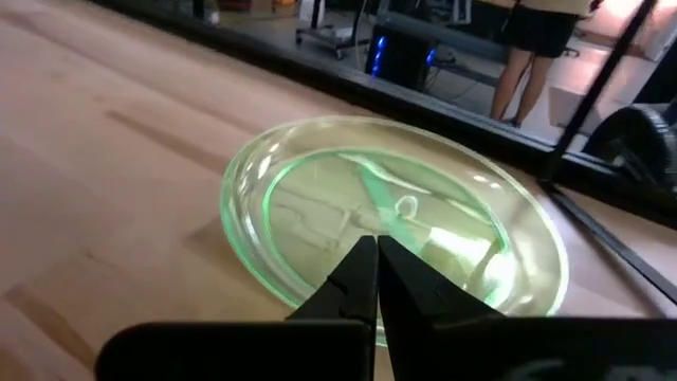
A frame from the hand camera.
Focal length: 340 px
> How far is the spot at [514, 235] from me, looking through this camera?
184 mm
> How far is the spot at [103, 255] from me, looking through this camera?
127 mm
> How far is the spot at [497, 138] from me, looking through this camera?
249 mm
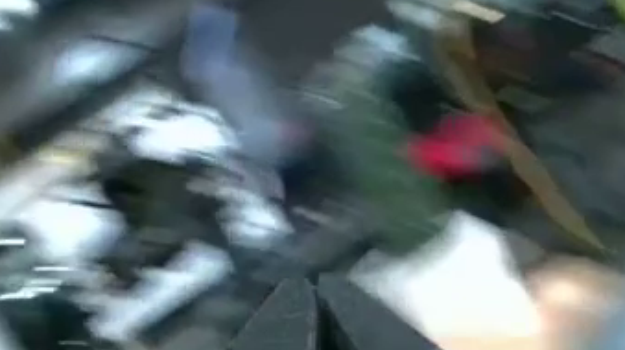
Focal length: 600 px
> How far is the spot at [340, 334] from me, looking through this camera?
84 mm
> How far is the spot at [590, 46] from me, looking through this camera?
2666 mm
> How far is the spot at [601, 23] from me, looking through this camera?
2700 mm
